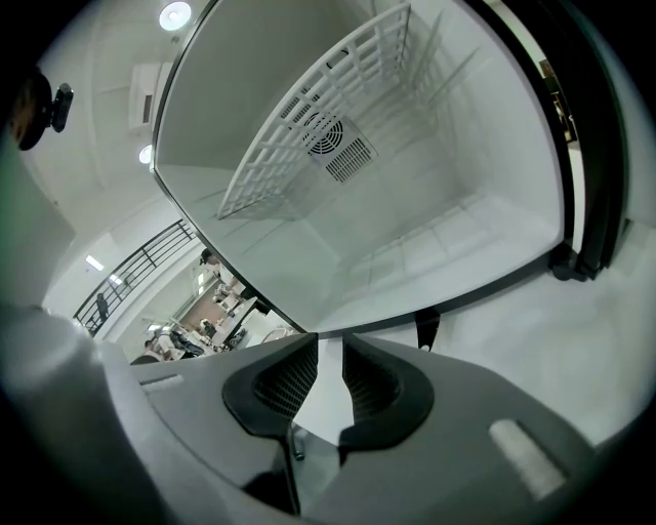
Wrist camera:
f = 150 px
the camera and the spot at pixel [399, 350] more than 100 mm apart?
Nope
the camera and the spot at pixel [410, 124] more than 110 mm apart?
Yep
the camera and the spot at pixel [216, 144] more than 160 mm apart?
Yep
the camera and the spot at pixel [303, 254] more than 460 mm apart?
Nope
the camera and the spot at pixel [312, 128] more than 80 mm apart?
Yep
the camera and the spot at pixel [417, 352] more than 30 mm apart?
Yep
